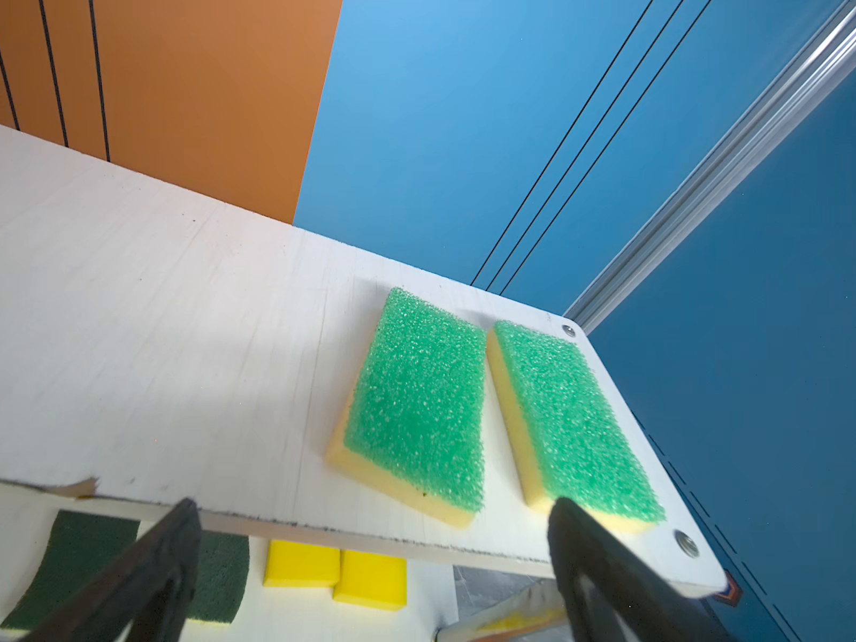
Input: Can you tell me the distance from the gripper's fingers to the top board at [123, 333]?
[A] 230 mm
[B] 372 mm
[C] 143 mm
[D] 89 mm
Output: C
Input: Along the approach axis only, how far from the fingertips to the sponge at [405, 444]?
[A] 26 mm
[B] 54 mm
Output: B
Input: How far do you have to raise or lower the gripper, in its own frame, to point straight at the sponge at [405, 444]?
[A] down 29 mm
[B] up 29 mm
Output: A
